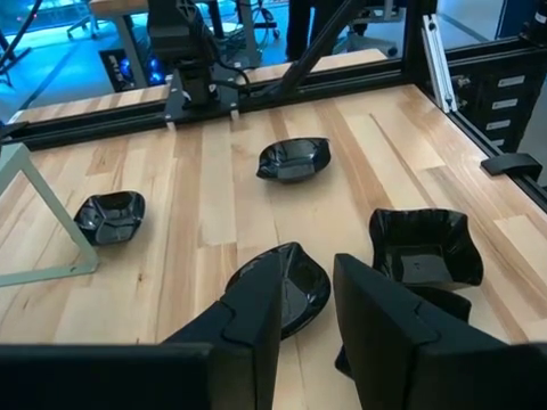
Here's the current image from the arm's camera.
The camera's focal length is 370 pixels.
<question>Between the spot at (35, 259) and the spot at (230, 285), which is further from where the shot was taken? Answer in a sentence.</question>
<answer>The spot at (35, 259) is more distant.</answer>
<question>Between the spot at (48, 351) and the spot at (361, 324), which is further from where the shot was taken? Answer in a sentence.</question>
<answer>The spot at (361, 324) is more distant.</answer>
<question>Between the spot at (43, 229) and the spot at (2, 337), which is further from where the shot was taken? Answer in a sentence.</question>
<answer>The spot at (43, 229) is more distant.</answer>
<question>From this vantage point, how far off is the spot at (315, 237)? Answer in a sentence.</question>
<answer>It's roughly 15.4 in from the lens.</answer>
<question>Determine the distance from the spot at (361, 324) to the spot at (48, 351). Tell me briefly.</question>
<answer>roughly 2.5 in</answer>
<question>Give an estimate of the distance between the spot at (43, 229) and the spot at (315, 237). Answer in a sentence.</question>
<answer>It's about 13.4 in.</answer>
